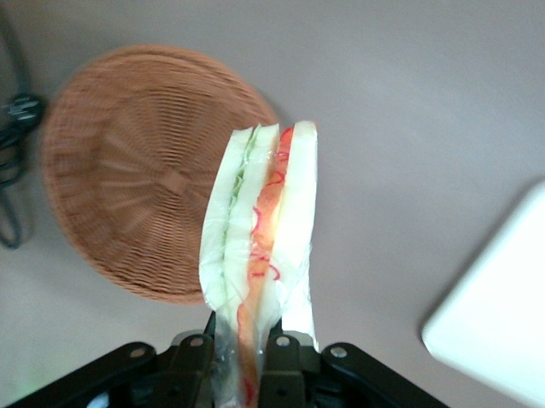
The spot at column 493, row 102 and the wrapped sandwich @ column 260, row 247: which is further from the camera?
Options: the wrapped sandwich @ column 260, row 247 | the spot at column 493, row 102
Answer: the spot at column 493, row 102
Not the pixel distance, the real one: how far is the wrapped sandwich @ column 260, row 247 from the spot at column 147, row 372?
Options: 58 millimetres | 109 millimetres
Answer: 58 millimetres
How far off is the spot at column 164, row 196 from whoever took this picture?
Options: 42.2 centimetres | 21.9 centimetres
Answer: 42.2 centimetres
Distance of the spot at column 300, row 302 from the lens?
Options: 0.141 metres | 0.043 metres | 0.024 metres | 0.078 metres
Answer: 0.141 metres
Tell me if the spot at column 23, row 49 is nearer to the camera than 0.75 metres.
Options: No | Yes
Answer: Yes
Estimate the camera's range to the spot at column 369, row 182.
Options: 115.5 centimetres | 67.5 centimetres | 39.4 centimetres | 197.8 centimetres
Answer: 39.4 centimetres
